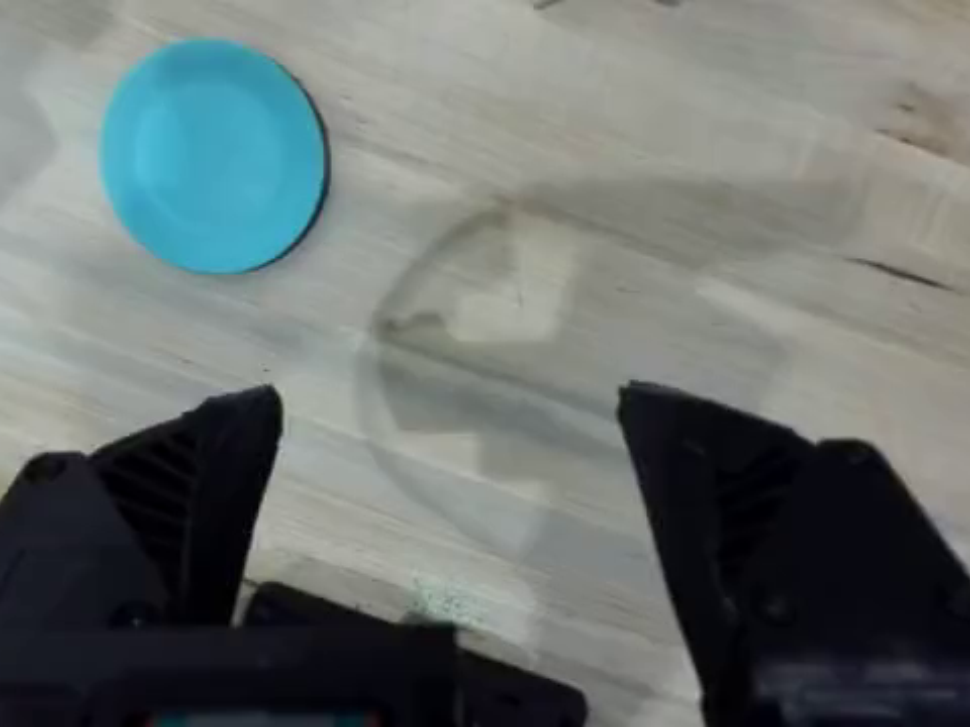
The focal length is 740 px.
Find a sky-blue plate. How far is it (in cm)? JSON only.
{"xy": [215, 154], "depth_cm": 37.3}
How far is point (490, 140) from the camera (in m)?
0.368
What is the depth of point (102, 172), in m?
0.376
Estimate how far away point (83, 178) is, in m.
0.385
